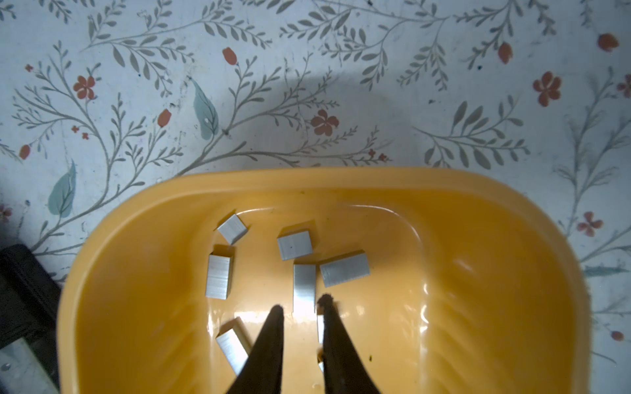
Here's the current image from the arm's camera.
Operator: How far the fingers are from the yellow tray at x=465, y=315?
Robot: 8.4 cm
